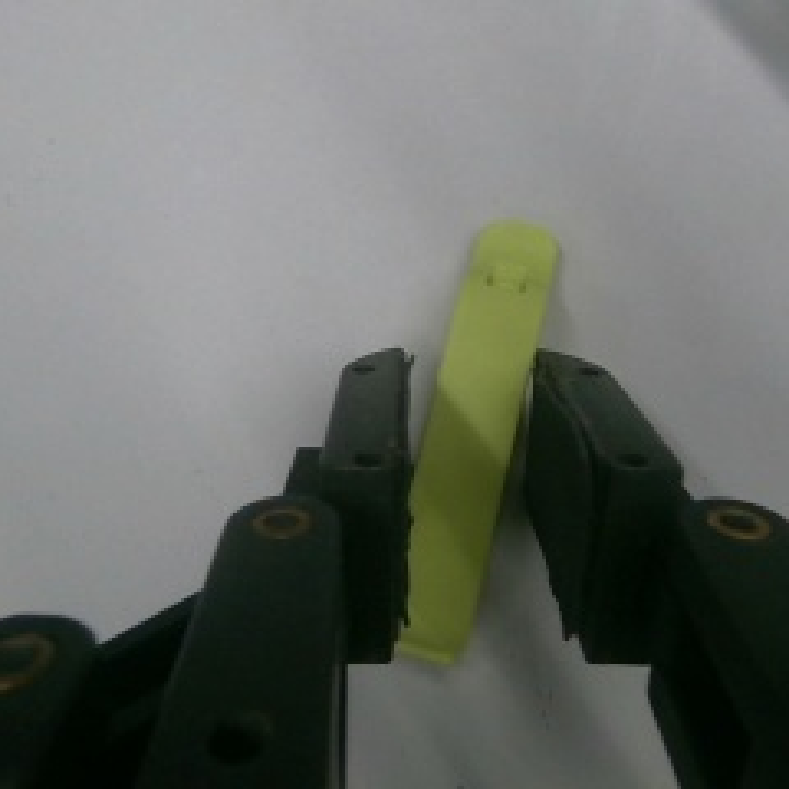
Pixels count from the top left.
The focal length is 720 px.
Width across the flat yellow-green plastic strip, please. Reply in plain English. The flat yellow-green plastic strip has a width of 0.011 m.
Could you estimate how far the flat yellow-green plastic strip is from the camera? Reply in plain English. The flat yellow-green plastic strip sits 0.088 m from the camera.
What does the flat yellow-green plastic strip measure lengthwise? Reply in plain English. Taking its longest dimension, the flat yellow-green plastic strip measures about 0.067 m.
